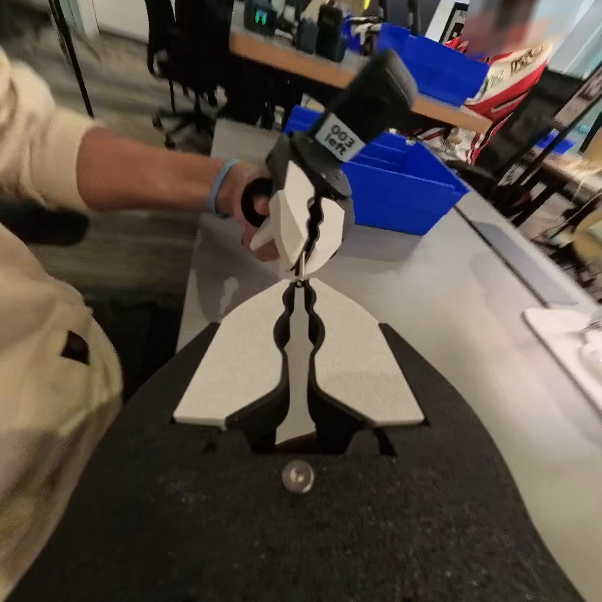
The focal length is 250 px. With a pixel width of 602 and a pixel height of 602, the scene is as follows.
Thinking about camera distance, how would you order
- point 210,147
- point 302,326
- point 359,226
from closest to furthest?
point 302,326 < point 359,226 < point 210,147

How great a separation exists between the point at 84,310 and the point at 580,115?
143.8cm

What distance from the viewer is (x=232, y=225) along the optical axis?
36.1cm

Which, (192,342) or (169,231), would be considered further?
(169,231)

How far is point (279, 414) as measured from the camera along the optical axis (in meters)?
0.073

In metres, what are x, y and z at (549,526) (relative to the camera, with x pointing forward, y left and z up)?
(0.219, -0.215, -0.195)

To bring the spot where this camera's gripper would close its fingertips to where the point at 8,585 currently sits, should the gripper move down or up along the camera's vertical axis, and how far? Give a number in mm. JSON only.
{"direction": "down", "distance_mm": 224}

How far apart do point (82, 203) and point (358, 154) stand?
1.628 ft

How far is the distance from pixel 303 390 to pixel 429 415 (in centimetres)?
18.2

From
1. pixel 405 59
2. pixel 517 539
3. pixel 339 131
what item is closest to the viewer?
pixel 517 539

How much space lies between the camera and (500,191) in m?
2.427

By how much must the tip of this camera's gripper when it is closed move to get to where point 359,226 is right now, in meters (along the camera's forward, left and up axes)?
(0.313, -0.106, 0.125)

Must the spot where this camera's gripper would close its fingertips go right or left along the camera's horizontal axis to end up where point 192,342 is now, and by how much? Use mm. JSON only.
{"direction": "left", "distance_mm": 36}

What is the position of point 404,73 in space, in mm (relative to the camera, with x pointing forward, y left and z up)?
(182, -74, 164)

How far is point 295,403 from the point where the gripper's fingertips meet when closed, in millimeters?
131

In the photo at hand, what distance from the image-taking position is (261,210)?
205 mm

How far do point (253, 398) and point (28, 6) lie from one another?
16.504 feet

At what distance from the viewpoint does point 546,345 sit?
1.255 feet

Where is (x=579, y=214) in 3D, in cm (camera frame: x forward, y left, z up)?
(196.6, -216.8, 67.0)

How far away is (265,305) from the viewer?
104 millimetres

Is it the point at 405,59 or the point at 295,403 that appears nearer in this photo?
the point at 295,403

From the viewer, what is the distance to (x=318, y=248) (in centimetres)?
17.3

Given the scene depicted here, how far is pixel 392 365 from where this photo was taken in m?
0.078

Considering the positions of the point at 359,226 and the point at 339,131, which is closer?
the point at 339,131

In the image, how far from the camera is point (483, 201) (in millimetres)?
735

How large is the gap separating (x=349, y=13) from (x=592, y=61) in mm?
6274

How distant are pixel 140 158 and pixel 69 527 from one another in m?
0.341
